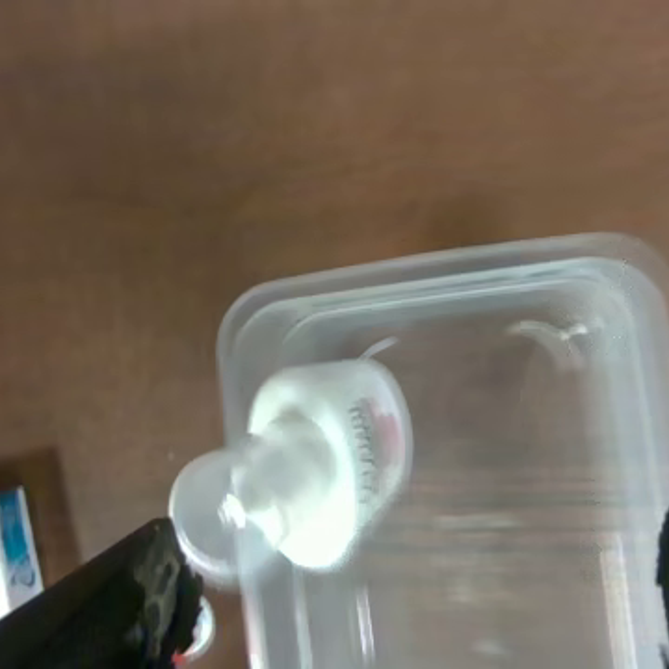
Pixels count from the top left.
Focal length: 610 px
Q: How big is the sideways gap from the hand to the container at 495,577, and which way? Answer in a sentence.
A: The side-to-side move that centers the gripper on the container at 495,577 is 4.4 cm right.
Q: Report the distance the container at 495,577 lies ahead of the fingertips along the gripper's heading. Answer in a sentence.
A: In the gripper's forward direction, the gap from the tips to the container at 495,577 measures 13.1 cm.
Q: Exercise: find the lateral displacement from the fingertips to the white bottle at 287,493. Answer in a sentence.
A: The left/right gap between the gripper fingers and the white bottle at 287,493 measures 2.8 cm left.
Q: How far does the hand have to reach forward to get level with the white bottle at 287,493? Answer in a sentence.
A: Along the tool axis, the white bottle at 287,493 sits beyond the tool tip by 5.3 cm.
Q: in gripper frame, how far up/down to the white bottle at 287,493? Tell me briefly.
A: Go 3.1 cm down.
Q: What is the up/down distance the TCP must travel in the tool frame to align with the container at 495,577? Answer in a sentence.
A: In the wrist camera image, the vertical offset of the container at 495,577 from the gripper's pointing line is 14.3 cm down.
